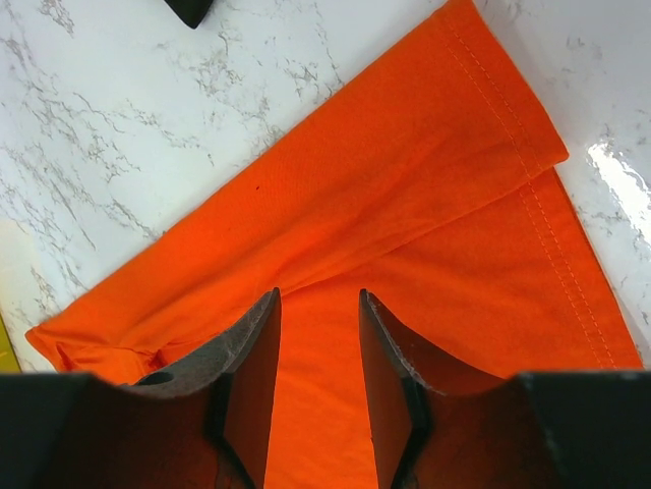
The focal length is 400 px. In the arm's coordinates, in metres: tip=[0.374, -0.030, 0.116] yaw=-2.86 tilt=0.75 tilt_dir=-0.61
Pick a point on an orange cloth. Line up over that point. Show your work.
Orange cloth: pixel (407, 204)
Going straight down, the gripper lands at: (405, 235)
Offset right in the picture ≈ 0.000 m
Offset up in the picture ≈ 0.019 m
Picture right, in the arm's axes = (cos(yaw), sin(yaw)) = (cos(-2.86), sin(-2.86)) = (-0.961, -0.278)
Picture up, in the arm's axes = (-sin(yaw), cos(yaw)) = (0.278, -0.961)
Move = offset right * picture right + offset up * picture up = 0.000 * (-0.961, -0.278) + 0.019 * (0.278, -0.961) = (0.005, -0.018) m
New position = tip + move = (0.374, -0.030) + (0.005, -0.018) = (0.379, -0.048) m
Length of the move = sqrt(0.005^2 + (-0.018)^2) = 0.019 m
Lined up to begin with (within 0.02 m)? 0.019 < 0.02, so yes
